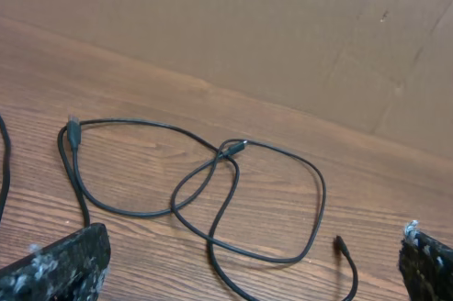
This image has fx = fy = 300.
Please find the distance between the small plug at (73, 126) and the gripper's fingertips. Report lengths in centimeters. Tell me briefly.
Answer: Approximately 31.2 centimeters.
